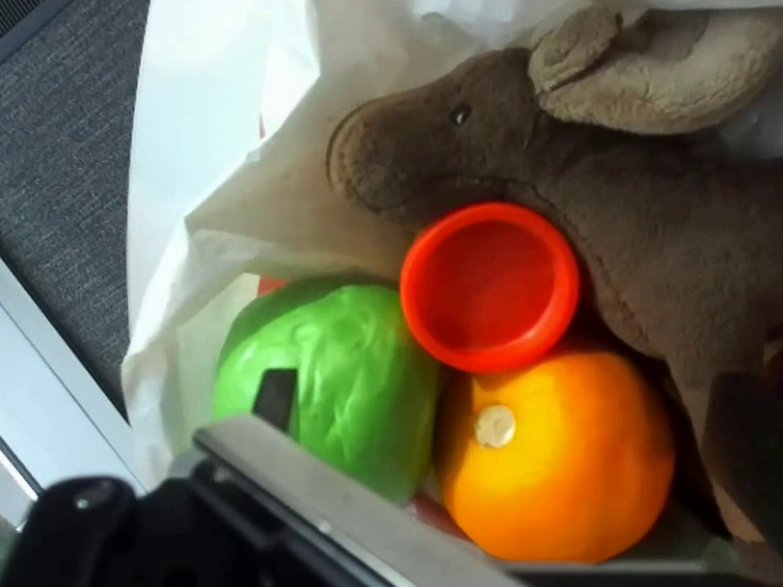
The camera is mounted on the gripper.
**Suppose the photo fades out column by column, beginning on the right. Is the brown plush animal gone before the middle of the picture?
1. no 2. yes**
2

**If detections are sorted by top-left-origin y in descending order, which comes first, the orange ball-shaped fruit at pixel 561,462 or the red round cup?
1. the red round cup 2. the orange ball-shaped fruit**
2

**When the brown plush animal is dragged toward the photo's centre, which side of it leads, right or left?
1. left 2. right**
1

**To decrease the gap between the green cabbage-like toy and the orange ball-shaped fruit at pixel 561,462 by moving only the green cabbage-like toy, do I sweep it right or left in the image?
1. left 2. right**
2

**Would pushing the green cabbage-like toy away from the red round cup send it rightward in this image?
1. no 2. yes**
1

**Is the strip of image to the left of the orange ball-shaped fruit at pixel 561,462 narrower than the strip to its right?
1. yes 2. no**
2

